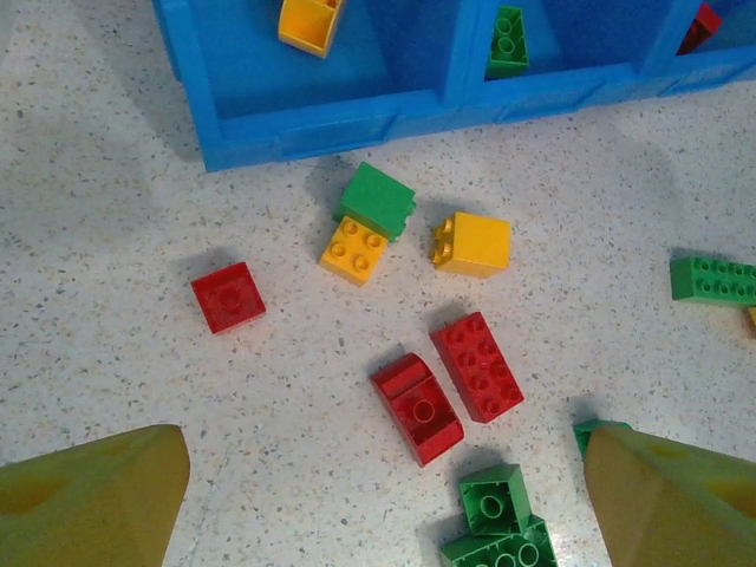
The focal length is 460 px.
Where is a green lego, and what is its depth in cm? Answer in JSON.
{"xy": [373, 200], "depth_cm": 27.9}
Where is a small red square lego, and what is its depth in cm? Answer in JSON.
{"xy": [227, 292], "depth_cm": 25.7}
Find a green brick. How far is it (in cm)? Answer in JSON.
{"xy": [702, 280], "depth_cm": 33.9}
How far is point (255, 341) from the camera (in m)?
0.277
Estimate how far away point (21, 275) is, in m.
0.253
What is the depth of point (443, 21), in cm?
25.0
